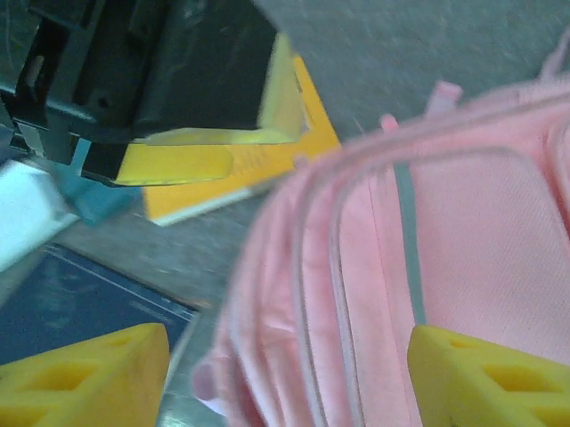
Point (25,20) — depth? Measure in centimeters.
Somewhere near 8.8 cm.
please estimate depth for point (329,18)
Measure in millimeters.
Its depth is about 431 mm.
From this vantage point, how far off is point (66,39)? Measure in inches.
3.7 in or so.
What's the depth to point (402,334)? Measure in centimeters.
Roughly 22.3 cm from the viewpoint.
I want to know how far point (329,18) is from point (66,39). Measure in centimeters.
My estimate is 40.4 cm.
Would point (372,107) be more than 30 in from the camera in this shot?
no
